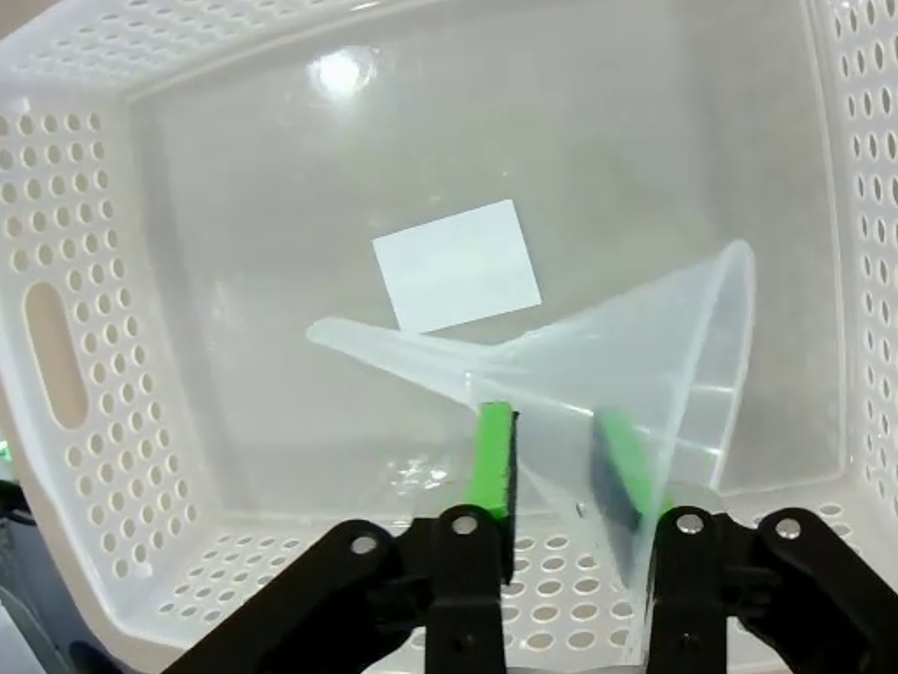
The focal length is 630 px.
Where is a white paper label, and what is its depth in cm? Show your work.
Position in the image: (456, 263)
Edges: (387, 291), (527, 250)
Span in pixels = sqrt((527 - 387)**2 + (291 - 250)**2) = 146 px
Physical span ~ 5.1 cm
Distance from the camera = focal length * physical span / span in pixels = 630 * 5.1 / 146 = 22.0 cm
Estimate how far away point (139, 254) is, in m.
0.228
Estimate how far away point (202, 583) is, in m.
0.202
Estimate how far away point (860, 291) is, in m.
0.192
